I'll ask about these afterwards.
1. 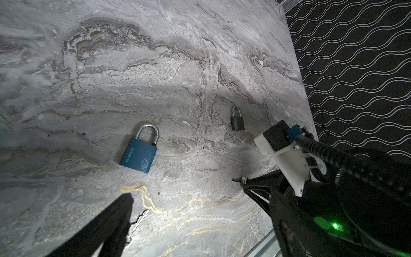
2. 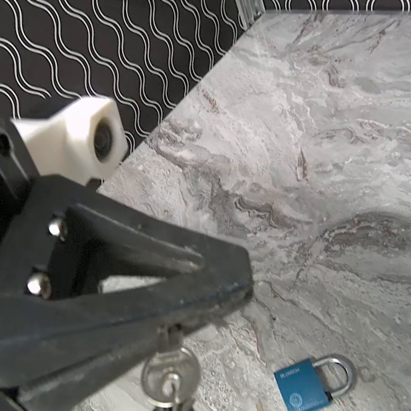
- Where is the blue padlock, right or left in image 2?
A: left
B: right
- B
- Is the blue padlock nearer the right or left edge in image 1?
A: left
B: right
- A
